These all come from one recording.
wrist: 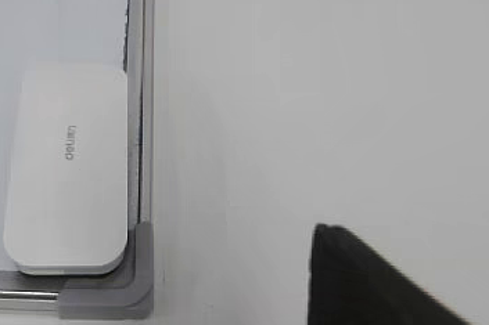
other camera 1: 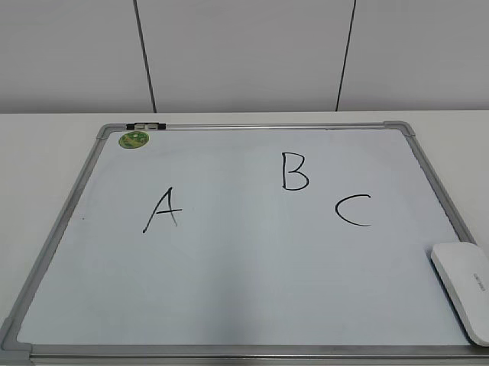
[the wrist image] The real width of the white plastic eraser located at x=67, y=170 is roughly 6 centimetres.
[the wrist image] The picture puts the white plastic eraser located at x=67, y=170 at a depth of 37 centimetres.
